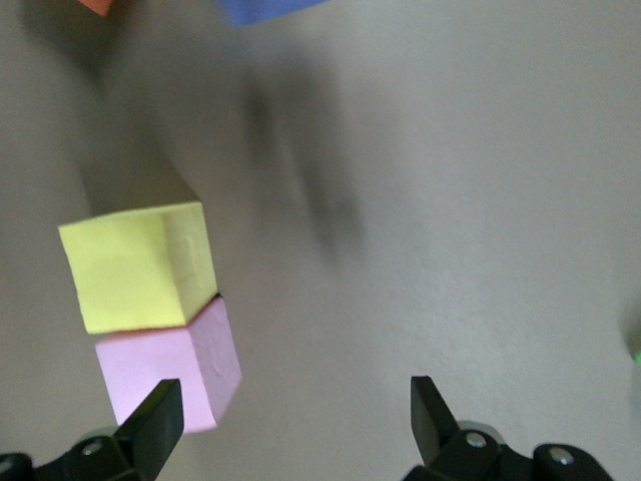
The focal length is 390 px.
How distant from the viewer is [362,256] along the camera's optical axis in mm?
263

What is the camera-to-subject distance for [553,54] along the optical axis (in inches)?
9.29

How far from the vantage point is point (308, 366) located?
0.917ft

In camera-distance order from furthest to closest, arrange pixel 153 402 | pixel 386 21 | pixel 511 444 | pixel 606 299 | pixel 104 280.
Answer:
pixel 511 444, pixel 606 299, pixel 386 21, pixel 104 280, pixel 153 402

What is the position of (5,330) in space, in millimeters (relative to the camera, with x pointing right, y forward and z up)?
(-236, 285, -65)

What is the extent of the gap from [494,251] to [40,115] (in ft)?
1.038

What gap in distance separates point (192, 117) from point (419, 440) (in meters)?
0.225

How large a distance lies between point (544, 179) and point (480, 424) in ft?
0.588

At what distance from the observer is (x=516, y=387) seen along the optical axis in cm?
27.5

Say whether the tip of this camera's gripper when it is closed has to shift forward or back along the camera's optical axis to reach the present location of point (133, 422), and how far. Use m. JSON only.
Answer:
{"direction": "back", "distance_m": 0.048}

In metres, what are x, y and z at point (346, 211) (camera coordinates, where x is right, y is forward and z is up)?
(0.015, 0.258, 0.020)

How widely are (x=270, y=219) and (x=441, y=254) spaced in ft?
0.383

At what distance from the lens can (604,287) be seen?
0.259 meters

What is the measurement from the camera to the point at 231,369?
266 millimetres

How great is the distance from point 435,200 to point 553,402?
17.1 centimetres

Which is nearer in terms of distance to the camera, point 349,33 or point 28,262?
point 349,33

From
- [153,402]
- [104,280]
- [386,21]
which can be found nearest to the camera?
[153,402]

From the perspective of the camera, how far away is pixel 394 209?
257 millimetres

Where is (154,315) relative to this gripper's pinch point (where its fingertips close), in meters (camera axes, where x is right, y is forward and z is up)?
(-0.083, 0.051, 0.019)

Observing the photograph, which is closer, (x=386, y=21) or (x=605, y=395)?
(x=386, y=21)

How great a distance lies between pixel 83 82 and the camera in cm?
25.1

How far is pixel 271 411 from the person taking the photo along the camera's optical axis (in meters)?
0.288

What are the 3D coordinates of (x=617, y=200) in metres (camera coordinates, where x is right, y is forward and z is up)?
(0.191, 0.249, 0.027)

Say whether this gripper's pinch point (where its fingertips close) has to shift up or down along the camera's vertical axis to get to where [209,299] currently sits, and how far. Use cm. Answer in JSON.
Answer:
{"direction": "up", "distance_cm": 2.2}

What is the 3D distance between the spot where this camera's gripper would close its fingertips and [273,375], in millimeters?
127

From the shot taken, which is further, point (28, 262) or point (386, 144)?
point (28, 262)

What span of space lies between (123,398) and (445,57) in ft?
0.922
